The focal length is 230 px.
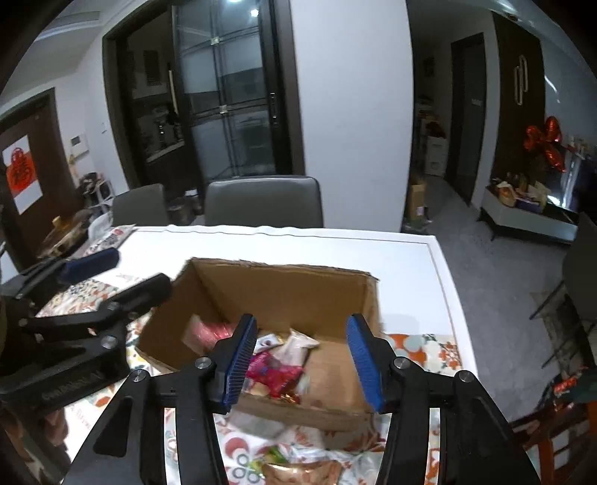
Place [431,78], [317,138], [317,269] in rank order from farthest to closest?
1. [431,78]
2. [317,138]
3. [317,269]

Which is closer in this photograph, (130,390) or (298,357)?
(130,390)

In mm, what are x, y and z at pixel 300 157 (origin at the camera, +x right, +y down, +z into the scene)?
(-11, -561, 1215)

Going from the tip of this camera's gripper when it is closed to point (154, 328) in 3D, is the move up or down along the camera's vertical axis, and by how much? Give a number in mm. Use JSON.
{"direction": "down", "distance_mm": 43}

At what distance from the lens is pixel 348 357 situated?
12.08 inches

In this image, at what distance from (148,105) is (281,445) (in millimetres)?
3193

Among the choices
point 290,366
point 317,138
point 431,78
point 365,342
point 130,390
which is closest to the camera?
point 130,390

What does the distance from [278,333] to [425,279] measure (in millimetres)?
307

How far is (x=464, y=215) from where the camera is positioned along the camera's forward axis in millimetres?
1974

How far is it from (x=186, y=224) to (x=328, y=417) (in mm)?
2344

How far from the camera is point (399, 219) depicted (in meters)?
1.342

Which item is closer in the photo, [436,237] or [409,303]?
[409,303]

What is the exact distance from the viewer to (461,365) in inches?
10.48

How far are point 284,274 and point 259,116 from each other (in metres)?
1.281

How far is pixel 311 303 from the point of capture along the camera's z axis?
283 mm

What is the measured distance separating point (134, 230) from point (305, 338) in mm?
801

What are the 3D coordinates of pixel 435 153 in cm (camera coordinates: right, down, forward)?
(189.7, -147.9, 263.1)

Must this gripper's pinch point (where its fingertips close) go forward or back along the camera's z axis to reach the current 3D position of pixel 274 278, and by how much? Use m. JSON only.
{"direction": "forward", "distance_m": 0.137}

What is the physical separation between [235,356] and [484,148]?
268.9 cm

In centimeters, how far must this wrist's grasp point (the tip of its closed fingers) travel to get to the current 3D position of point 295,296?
15.2

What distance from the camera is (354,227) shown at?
1442 mm

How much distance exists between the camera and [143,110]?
71.65 inches

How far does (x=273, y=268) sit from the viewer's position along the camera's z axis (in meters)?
0.259

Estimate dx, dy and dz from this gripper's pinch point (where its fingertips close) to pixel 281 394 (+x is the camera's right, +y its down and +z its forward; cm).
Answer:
(-2.7, 13.7, 12.5)

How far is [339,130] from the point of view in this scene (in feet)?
3.517

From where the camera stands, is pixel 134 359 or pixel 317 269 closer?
pixel 317 269

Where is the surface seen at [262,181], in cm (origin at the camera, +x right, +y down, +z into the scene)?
(-11.4, -21.8, 62.8)
